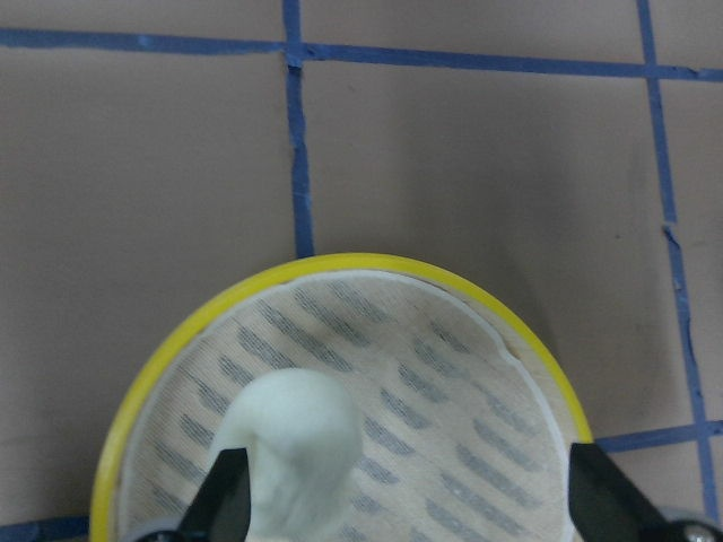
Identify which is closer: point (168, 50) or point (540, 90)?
point (168, 50)

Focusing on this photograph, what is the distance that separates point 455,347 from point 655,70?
247 millimetres

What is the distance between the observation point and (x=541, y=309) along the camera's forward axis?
316 millimetres

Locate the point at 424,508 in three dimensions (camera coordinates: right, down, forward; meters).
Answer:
(0.030, 0.120, 0.267)

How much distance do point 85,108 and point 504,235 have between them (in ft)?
0.787

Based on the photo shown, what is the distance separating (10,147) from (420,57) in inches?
8.91

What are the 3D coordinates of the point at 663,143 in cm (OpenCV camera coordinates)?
(20.0, -8.6, 35.0)

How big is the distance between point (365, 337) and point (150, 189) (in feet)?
0.442

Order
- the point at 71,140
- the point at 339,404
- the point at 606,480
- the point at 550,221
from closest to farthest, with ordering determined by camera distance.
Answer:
the point at 606,480 → the point at 339,404 → the point at 71,140 → the point at 550,221

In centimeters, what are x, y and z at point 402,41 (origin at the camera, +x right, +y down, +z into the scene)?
(2.3, -13.8, 31.2)

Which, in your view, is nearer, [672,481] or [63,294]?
[63,294]

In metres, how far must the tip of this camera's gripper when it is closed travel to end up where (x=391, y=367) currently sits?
0.107

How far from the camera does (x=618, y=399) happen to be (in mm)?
322

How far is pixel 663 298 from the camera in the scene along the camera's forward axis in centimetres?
33.7

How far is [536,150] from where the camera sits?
32.6 cm

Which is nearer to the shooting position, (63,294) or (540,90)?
(63,294)

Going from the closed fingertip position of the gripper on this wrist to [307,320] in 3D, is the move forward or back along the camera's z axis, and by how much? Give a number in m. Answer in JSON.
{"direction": "forward", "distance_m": 0.092}

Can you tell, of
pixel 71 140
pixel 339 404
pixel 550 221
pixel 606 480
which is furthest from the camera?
pixel 550 221

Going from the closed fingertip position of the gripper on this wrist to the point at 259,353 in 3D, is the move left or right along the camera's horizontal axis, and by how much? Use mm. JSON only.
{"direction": "left", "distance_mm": 63}

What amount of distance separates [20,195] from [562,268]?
300 mm

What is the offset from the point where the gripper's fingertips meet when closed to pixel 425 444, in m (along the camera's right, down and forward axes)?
(0.019, 0.031, 0.109)

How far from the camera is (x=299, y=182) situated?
0.290 m

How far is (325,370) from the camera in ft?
0.853

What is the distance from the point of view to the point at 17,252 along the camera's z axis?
254 millimetres

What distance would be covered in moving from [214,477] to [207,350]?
0.119m

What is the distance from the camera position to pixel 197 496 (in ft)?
0.399

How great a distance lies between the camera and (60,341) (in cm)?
25.5
